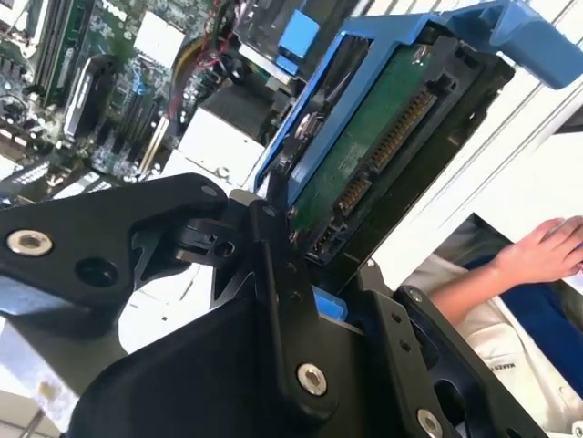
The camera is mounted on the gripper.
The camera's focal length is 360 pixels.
For this image, determine the depth of the spot at (x=306, y=148). Give it in inches.
Answer:
The spot at (x=306, y=148) sits about 5.9 in away.
For this image, determine the depth of the spot at (x=451, y=125). Give it in inches.
Answer:
The spot at (x=451, y=125) sits about 3.8 in away.
For this image, determine the depth of the spot at (x=61, y=156). Give it in inches.
Answer:
The spot at (x=61, y=156) sits about 18.5 in away.
For this image, determine the depth of the spot at (x=101, y=265). Give it in inches.
Answer:
The spot at (x=101, y=265) sits about 2.8 in away.
For this image, determine the depth of the spot at (x=452, y=174). Give it in inches.
Answer:
The spot at (x=452, y=174) sits about 19.4 in away.
For this image, determine the depth of the spot at (x=145, y=409). Give it in inches.
Answer:
The spot at (x=145, y=409) sits about 2.2 in away.
Let me know the depth of the spot at (x=105, y=91). Give it in inches.
Answer:
Roughly 16.3 in from the viewpoint.
